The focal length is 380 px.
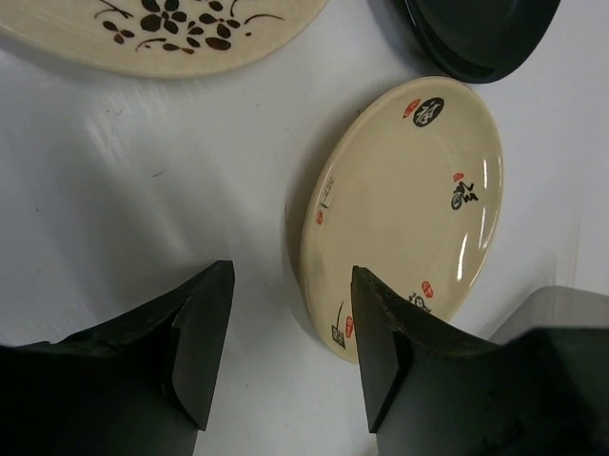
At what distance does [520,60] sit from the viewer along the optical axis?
20.4 cm

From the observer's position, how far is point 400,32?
173 mm

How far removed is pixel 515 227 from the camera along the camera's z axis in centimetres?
29.6

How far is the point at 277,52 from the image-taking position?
141 mm

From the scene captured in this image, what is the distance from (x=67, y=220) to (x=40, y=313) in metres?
0.032

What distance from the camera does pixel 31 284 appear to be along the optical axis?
115 mm

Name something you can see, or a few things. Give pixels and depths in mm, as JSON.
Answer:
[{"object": "black plate", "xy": [481, 33], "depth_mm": 194}, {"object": "countertop", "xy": [143, 190], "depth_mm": 126}]

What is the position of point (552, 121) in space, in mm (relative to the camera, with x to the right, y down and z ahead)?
(192, -86, 286)

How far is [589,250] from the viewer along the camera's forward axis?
42.4cm

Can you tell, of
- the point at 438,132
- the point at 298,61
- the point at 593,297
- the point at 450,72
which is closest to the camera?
the point at 298,61

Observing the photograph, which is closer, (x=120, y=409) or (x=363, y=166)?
(x=120, y=409)

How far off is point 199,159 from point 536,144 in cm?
26.2

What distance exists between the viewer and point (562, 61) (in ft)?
0.885

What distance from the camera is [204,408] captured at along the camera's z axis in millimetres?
110

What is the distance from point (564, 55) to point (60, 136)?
0.323 m

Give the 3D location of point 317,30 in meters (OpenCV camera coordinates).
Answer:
(0.005, -0.080, 0.148)

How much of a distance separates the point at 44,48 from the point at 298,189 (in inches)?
3.88

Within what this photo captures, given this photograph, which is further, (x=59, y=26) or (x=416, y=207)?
(x=416, y=207)
